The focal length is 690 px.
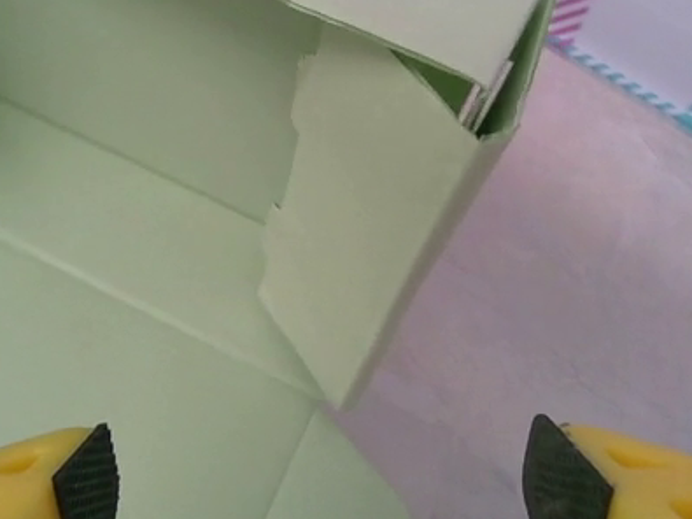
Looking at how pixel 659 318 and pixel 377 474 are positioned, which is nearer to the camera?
pixel 377 474

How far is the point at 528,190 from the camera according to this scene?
36.5 centimetres

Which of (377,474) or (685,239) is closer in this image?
(377,474)

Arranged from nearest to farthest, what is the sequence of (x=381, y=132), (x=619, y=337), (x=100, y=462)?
(x=100, y=462) < (x=381, y=132) < (x=619, y=337)

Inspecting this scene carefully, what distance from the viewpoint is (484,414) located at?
0.283m

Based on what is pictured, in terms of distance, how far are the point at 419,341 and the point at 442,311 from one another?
0.064 feet

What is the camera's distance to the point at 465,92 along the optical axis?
0.333 ft

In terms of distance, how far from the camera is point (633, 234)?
358mm

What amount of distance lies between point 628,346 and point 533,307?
0.143ft

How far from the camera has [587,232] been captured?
1.161 ft

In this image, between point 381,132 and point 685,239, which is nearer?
point 381,132

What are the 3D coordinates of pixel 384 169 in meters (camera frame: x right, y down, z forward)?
(0.007, -0.016, 0.120)

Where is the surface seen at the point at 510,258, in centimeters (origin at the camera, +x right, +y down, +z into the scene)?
(7.9, -0.1, 33.5)

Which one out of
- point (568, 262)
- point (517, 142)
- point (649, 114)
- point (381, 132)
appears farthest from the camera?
point (649, 114)

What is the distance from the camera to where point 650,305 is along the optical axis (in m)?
0.330

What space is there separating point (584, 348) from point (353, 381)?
0.177 metres

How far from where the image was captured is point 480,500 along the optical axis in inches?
10.32

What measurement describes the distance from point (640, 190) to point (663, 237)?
0.107 ft

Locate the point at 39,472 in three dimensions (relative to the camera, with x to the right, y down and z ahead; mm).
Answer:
(-34, 24, 77)

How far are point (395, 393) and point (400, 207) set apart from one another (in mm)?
174

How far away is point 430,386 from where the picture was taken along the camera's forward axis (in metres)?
0.287

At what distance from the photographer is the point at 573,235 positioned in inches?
13.80

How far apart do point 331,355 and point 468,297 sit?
0.527 ft
